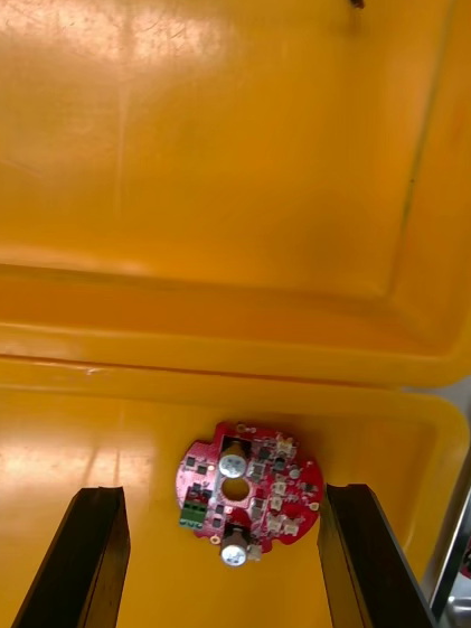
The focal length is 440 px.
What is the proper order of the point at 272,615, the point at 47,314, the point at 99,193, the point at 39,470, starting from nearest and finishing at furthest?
the point at 47,314
the point at 99,193
the point at 39,470
the point at 272,615

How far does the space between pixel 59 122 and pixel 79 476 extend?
0.204 m

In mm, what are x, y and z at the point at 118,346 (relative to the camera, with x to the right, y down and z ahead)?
(-48, 13, 179)

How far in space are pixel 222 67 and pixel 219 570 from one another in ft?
1.016

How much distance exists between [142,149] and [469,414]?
25.1 cm

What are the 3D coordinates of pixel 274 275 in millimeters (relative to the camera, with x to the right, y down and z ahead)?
(21, -21, 241)

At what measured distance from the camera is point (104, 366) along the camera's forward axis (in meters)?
0.181

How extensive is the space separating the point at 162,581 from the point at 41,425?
14.1cm

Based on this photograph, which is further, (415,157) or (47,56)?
(415,157)

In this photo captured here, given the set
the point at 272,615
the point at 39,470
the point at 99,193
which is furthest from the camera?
the point at 272,615

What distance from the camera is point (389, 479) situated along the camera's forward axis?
24.3 centimetres

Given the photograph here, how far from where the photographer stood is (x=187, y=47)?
7.85 inches

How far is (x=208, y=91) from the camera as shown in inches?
8.13

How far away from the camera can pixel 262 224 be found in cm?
23.1

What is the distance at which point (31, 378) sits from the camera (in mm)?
181

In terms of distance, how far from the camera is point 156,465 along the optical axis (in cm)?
27.5

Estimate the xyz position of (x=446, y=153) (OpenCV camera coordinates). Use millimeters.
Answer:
(100, -75, 204)

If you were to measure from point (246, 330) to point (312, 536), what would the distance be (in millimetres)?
183

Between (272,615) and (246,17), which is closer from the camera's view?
(246,17)

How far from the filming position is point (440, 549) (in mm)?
295

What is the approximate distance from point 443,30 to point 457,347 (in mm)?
152

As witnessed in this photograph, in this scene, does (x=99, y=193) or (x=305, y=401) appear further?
(x=99, y=193)

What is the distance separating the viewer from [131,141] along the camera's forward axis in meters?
0.212
